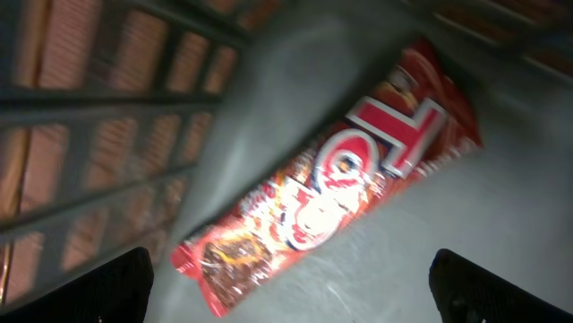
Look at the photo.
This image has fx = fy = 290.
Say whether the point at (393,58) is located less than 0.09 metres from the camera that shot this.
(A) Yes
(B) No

(B) No

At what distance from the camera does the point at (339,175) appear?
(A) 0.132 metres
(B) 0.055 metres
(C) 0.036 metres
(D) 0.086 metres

(A) 0.132 metres

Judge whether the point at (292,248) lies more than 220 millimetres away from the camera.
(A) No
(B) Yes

(A) No

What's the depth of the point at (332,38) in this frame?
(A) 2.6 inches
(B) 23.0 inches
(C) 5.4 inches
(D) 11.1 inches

(C) 5.4 inches

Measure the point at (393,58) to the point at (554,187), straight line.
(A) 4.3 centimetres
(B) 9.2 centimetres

(B) 9.2 centimetres

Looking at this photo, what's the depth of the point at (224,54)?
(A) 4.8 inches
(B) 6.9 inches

(A) 4.8 inches

